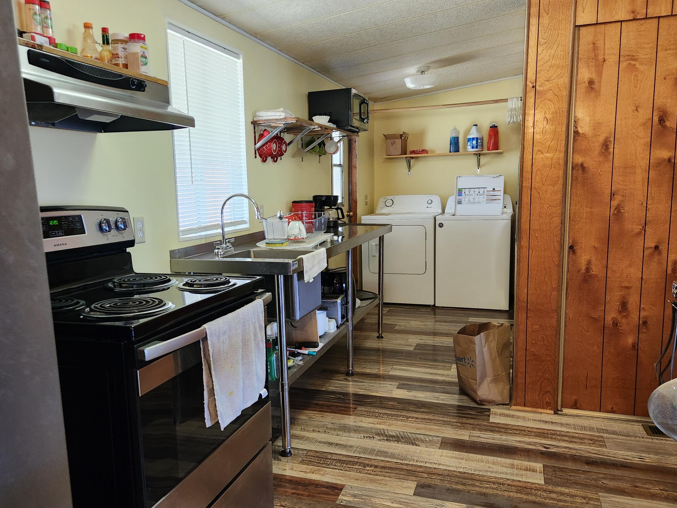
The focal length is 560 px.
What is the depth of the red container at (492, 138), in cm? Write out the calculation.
Edges: (494, 122), (492, 150)
Physical size ≈ 29.9 cm
Size in pixels = √((494 - 492)² + (150 - 122)²) = 28 px
Distance = focal length × physical size / size in pixels = 560 × 29.9 / 28 = 598.0 cm
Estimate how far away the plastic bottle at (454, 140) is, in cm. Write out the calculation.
Edges: (455, 125), (455, 152)
Physical size ≈ 28.6 cm
Size in pixels = 152 - 125 = 27 px
Distance = focal length × physical size / size in pixels = 560 × 28.6 / 27 = 593.2 cm
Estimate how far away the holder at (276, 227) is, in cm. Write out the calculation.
Edges: (262, 224), (288, 224)
Physical size ≈ 14.6 cm
Size in pixels = 288 - 262 = 26 px
Distance = focal length × physical size / size in pixels = 560 × 14.6 / 26 = 314.5 cm
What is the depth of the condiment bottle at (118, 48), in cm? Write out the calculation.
Edges: (119, 33), (119, 67)
Physical size ≈ 11.5 cm
Size in pixels = 67 - 33 = 34 px
Distance = focal length × physical size / size in pixels = 560 × 11.5 / 34 = 189.4 cm
